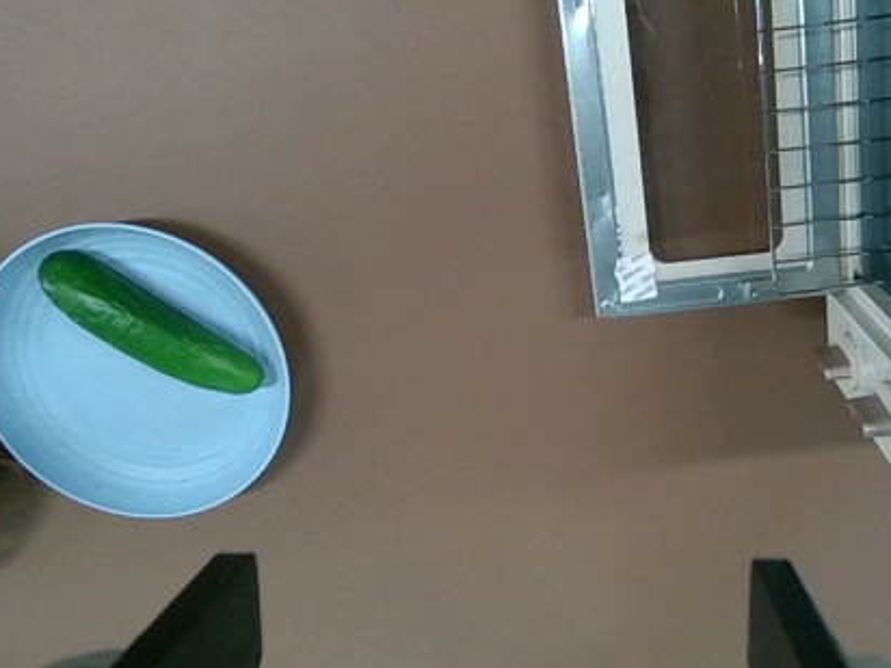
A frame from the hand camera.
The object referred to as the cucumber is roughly sixteen centimetres long.
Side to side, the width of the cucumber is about four centimetres.
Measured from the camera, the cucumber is fifty-five centimetres away.
